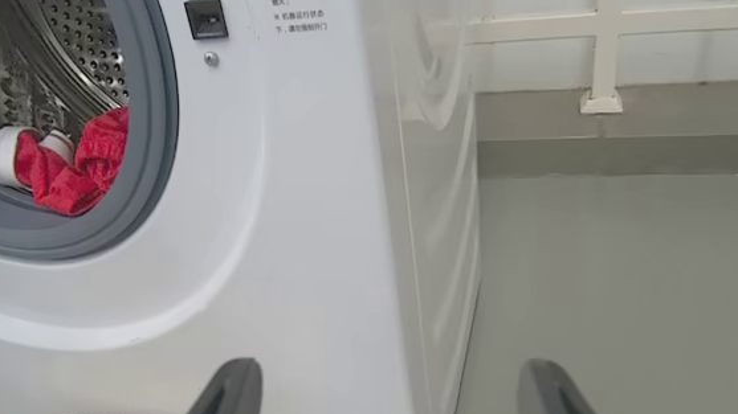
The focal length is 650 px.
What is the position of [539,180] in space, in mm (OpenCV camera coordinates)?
(290, -41, 1111)

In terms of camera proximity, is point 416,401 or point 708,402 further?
point 708,402

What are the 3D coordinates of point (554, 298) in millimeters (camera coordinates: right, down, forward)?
(236, 119, 816)

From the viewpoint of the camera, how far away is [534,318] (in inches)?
30.94

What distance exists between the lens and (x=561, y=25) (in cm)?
109.9

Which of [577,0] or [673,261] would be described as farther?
[577,0]

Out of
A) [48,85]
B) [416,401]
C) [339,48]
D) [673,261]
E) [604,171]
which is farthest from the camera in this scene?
[604,171]

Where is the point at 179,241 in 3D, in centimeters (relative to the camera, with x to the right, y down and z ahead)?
(-13.4, 2.6, 45.3)

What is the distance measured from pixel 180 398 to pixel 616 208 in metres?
0.735

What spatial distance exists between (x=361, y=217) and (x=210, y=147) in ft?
0.354

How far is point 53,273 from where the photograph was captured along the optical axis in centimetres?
50.0

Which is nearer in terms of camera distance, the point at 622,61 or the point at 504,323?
the point at 504,323

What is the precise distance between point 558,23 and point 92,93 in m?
0.738

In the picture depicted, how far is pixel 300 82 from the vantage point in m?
0.353

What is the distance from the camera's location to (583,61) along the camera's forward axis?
3.878 feet

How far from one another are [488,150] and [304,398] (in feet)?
2.350

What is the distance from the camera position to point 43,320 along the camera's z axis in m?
0.527

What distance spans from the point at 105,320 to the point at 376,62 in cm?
31.4

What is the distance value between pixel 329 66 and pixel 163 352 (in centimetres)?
27.2

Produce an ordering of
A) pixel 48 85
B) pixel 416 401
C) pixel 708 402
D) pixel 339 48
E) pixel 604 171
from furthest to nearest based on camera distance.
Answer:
1. pixel 604 171
2. pixel 48 85
3. pixel 708 402
4. pixel 416 401
5. pixel 339 48

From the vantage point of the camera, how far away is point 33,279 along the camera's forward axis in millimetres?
509

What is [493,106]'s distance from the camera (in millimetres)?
1223

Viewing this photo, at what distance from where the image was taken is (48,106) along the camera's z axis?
721 millimetres
